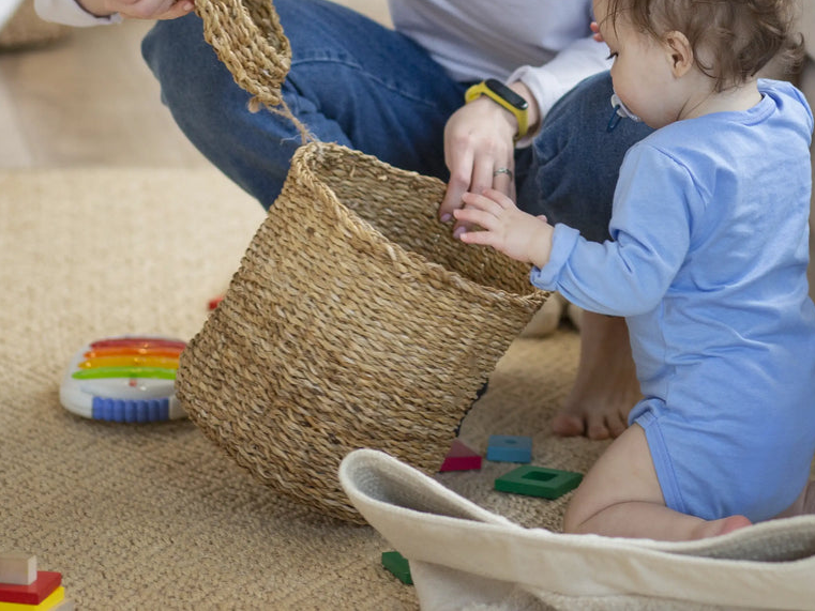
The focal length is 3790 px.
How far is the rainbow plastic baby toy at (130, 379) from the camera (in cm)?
354.7
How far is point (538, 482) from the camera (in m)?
3.418
